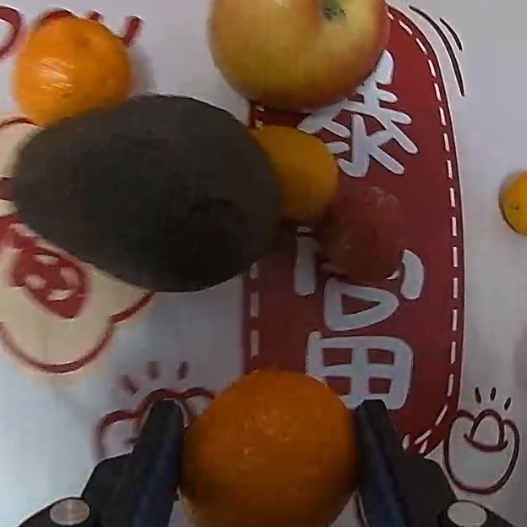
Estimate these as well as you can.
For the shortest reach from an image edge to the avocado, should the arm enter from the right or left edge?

left

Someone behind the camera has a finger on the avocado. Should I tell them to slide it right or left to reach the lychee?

right

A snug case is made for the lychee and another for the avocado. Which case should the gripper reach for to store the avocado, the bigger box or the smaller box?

the bigger box

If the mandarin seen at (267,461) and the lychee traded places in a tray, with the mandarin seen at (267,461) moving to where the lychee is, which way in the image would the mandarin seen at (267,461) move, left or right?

right

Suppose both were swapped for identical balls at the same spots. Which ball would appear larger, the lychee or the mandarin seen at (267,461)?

the mandarin

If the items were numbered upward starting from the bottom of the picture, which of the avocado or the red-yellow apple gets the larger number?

the red-yellow apple

